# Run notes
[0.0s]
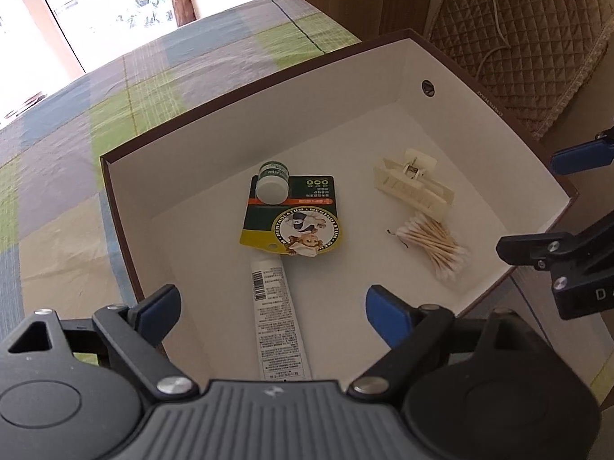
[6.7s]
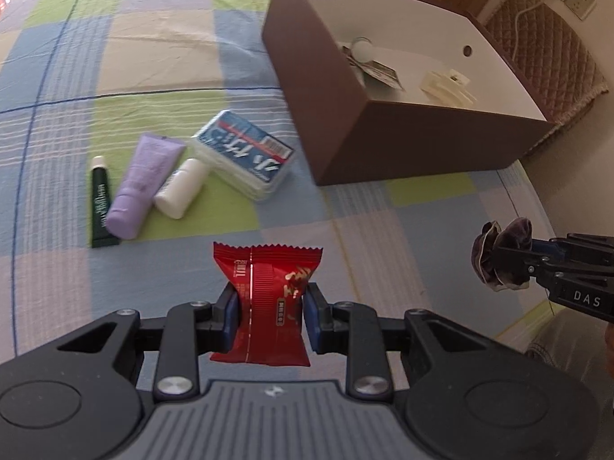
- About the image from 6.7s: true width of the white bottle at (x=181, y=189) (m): 0.028
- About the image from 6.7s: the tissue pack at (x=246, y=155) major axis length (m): 0.087
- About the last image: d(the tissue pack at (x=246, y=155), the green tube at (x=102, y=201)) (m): 0.129
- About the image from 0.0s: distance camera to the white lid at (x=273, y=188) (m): 0.326
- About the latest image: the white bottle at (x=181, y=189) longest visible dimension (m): 0.054
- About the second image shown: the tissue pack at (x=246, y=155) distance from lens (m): 0.284
